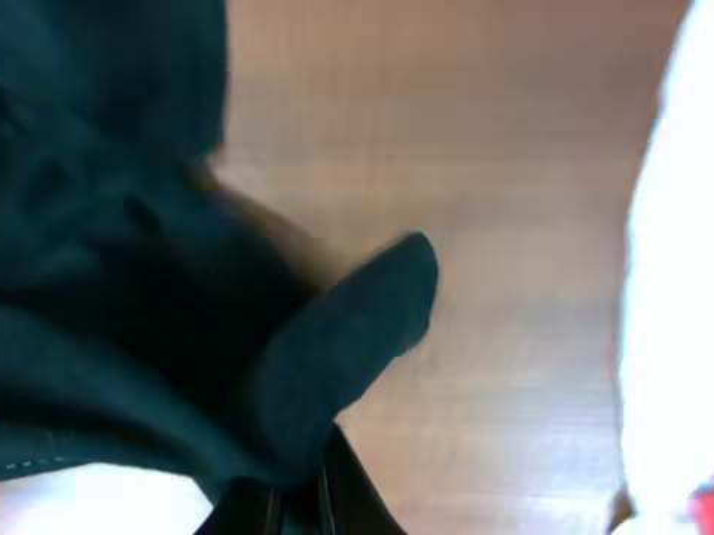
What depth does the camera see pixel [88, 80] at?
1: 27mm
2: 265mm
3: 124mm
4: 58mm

2

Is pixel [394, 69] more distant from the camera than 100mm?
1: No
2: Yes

2

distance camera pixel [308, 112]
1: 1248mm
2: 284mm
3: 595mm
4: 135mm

2

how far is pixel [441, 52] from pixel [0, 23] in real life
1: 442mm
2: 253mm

2

